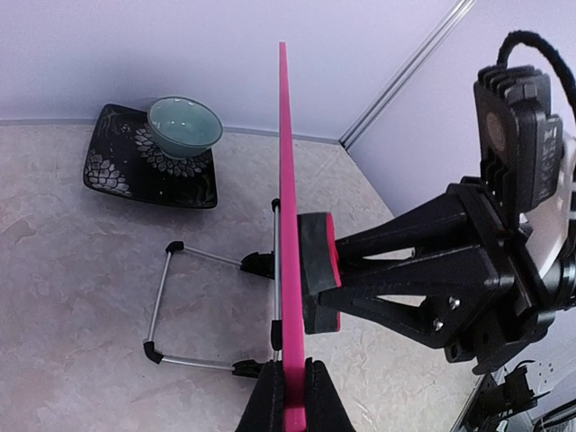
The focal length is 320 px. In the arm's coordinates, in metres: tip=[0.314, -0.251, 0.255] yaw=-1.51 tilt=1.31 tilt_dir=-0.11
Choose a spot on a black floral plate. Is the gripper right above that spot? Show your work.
Black floral plate: at (127, 166)
Spot straight below the gripper: (155, 430)
Gap right in the image ≈ -0.127 m
Gap up in the image ≈ 0.317 m
Image right, in the arm's axes = (cos(yaw), sin(yaw)) = (cos(-1.51), sin(-1.51)) = (0.061, -0.998)
Image up, in the arm's axes = (-sin(yaw), cos(yaw)) = (0.998, 0.061)
Move = gap right · image right + gap up · image up = -0.127 · (0.061, -0.998) + 0.317 · (0.998, 0.061) = (0.309, 0.146) m
New position = tip + move = (0.314, -0.251) + (0.309, 0.146) = (0.623, -0.105) m
Length of the move = √(0.309² + 0.146²) = 0.342 m
Lined up (within 0.02 m)? 0.342 ≥ 0.02, so no
